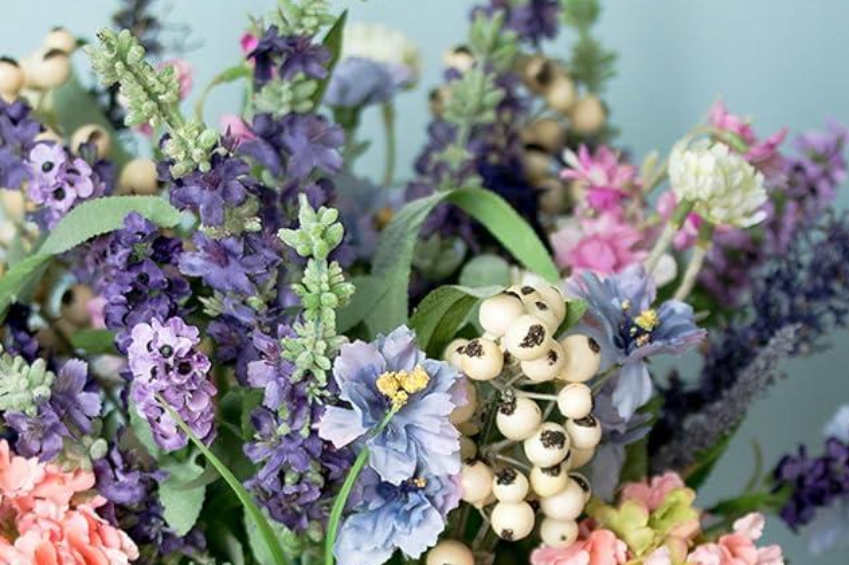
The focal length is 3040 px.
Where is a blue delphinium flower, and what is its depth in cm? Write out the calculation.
Position in the image: (395, 407)
Edge pixels: (351, 342), (441, 475)
Span in the image = √((441 - 351)² + (475 - 342)²) = 161 px
Physical span ≈ 5.5 cm
Distance from the camera = focal length · physical span / span in the image = 3040 · 5.5 / 161 = 103.9 cm
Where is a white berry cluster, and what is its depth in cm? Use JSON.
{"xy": [513, 456], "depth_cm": 107.5}
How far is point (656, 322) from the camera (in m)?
1.069
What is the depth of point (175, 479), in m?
1.105
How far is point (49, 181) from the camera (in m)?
1.095
